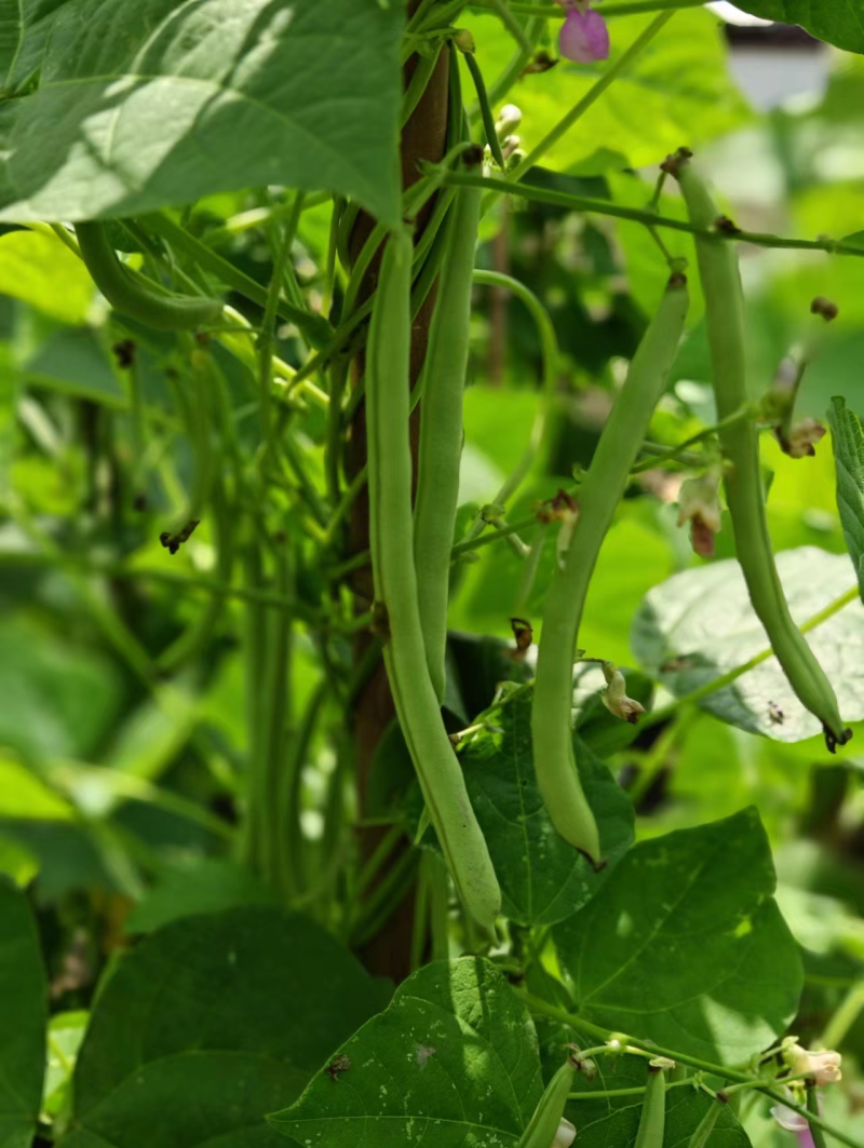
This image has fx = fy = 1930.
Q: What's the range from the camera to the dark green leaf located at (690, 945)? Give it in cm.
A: Around 46.1 cm.
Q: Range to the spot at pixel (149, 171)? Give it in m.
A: Its depth is about 0.340 m.
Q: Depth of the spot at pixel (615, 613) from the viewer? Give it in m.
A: It's 0.670 m away.
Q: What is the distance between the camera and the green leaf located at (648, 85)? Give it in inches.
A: 24.3 in, roughly.
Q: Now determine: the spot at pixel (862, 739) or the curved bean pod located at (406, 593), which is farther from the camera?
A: Looks like the spot at pixel (862, 739).
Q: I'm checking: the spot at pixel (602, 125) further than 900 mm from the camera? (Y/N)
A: N
